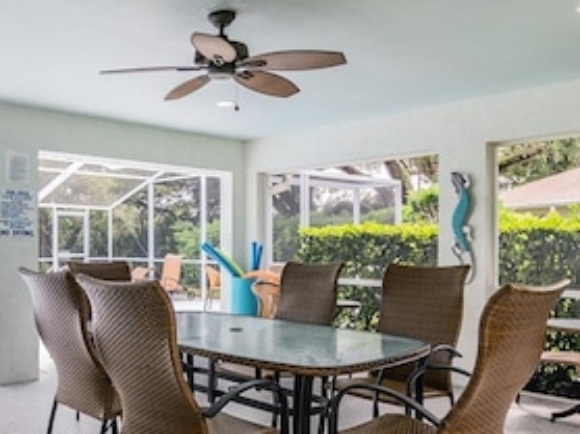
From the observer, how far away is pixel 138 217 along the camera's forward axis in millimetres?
10231

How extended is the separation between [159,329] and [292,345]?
2.75 feet

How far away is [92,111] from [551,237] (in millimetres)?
3979

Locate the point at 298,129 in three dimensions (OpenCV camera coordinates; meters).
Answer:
(0.03, -0.90, 6.29)

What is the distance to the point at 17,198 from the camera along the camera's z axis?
4.63m

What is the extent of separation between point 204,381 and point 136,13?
2.94 meters

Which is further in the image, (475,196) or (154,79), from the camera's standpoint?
(475,196)

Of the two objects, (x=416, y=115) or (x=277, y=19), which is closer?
(x=277, y=19)

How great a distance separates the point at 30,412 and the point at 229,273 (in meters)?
3.02

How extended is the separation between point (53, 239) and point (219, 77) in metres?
7.39

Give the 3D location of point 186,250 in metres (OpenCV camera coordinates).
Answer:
(-2.04, 0.64, 10.94)

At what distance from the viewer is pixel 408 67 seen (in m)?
4.25

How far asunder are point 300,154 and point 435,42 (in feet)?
8.89

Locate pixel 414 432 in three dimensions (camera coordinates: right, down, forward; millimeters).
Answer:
(464, 846, 2338)

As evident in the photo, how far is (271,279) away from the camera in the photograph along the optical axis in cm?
572

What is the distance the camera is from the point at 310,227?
687 cm

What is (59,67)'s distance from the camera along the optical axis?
12.5 feet

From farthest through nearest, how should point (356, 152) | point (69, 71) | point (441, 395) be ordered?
point (356, 152)
point (69, 71)
point (441, 395)

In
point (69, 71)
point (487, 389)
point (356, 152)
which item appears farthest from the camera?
point (356, 152)

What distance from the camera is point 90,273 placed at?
3428 mm

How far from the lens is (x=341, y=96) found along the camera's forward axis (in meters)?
4.95

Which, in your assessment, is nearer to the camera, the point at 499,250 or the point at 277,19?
the point at 277,19

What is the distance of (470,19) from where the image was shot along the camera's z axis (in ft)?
11.3
